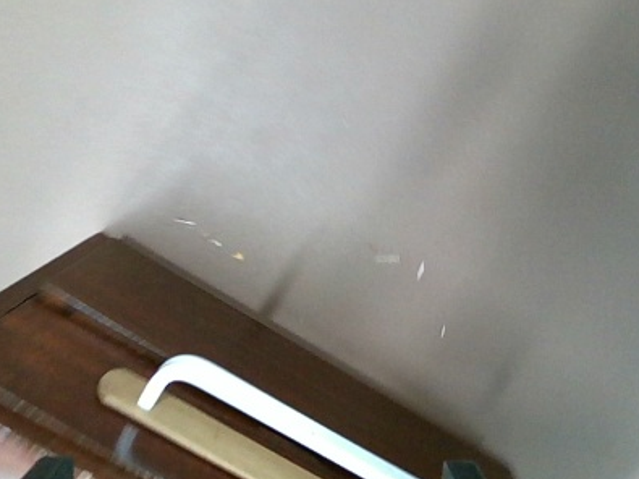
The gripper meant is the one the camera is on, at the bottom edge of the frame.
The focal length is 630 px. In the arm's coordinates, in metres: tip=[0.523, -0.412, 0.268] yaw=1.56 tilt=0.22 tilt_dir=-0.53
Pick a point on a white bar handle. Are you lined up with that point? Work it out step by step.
White bar handle: pixel (191, 369)
Spot straight below the gripper: (327, 218)
Offset right in the image ≈ -0.052 m
Offset up in the image ≈ -0.031 m
Image right, in the arm's axes = (cos(yaw), sin(yaw)) = (cos(1.56), sin(1.56)) = (0.011, 1.000)
Image up, in the arm's axes = (-sin(yaw), cos(yaw)) = (-1.000, 0.011)
Move = offset right × image right + offset up × image up = -0.052 × (0.011, 1.000) + (-0.031) × (-1.000, 0.011) = (0.030, -0.052) m
Target = tip + move = (0.523, -0.412) + (0.030, -0.052) = (0.553, -0.464) m
Distance to move = √(0.030² + (-0.052)²) = 0.060 m
Lined up (within 0.02 m)? 0.060 ≥ 0.02, so no
